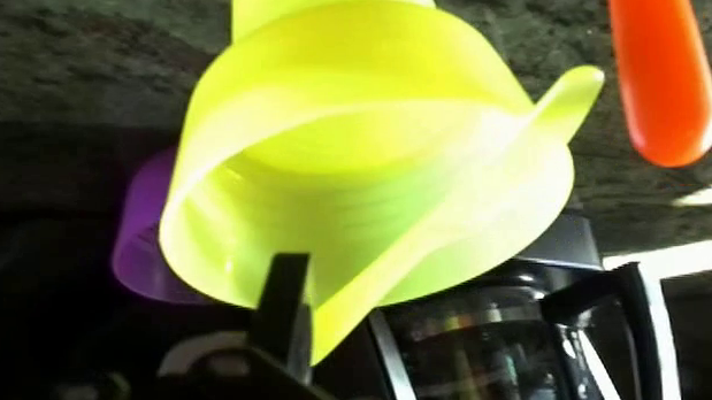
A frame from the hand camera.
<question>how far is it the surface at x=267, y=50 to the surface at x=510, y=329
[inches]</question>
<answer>14.5 inches</answer>
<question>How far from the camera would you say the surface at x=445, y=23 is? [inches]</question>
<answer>9.0 inches</answer>
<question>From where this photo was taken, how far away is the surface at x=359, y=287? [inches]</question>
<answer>10.3 inches</answer>
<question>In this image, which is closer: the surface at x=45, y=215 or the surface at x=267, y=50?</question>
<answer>The surface at x=267, y=50</answer>
